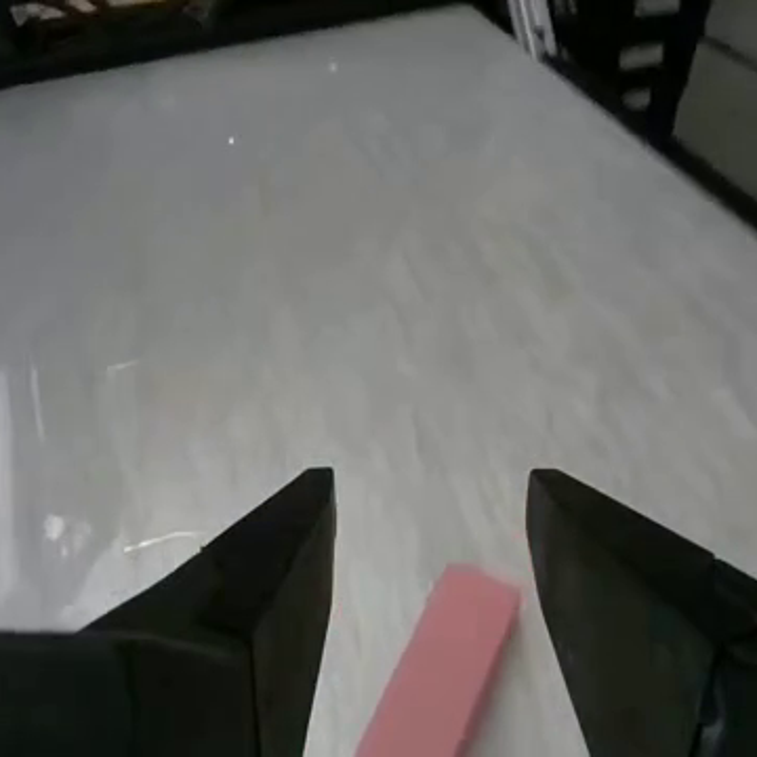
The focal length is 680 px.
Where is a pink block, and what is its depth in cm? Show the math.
Position in the image: (444, 652)
Edges: (403, 655), (485, 692)
Apparent span = √((485 − 403)² + (692 − 655)²) = 90 px
Physical span ≈ 2.4 cm
Distance = focal length × physical span / apparent span = 680 × 2.4 / 90 = 18.1 cm
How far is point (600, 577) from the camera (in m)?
0.077
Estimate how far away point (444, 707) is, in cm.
18.0
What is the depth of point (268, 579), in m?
0.069
